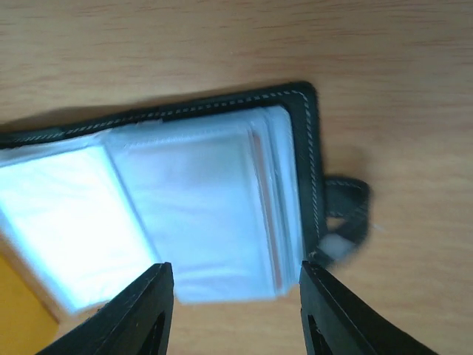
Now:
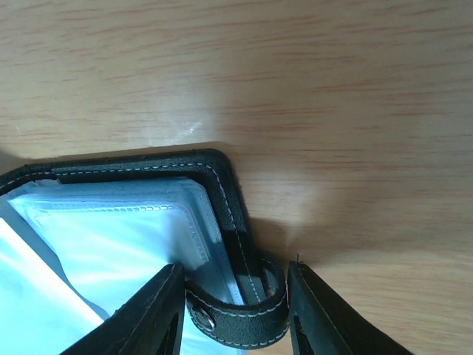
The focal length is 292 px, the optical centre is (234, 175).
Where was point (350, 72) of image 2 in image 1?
[441, 31]
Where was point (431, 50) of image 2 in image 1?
out of view
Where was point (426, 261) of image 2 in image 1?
[459, 187]
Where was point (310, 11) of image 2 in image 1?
out of view
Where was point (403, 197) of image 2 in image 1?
[454, 130]
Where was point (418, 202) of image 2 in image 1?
[464, 133]
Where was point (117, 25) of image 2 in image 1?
out of view
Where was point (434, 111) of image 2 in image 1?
out of view
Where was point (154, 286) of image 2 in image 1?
on the gripper
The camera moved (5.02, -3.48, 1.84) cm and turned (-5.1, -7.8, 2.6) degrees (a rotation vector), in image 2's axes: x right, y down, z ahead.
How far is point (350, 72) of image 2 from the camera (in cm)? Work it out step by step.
Same point in image 1: (441, 31)
Lens distortion: small
With the camera's turn undone = (441, 31) rotated by (5.1, 7.8, -2.6) degrees = (513, -35)
Disparity in x = 513 − 350 = 163 px
Pixels from centre = 513 − 234 = 279 px
Depth = (focal length × move right − pixels from centre × move ahead) / disparity = (292 × 5.02 − 279 × 1.84) / 163 = (1465.84 − 513.36) / 163 = 952.48 / 163 = 5.8 cm
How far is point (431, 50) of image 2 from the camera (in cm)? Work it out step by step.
Same point in image 1: out of view, so can't triangulate
Estimated depth ≈ 5.2 cm
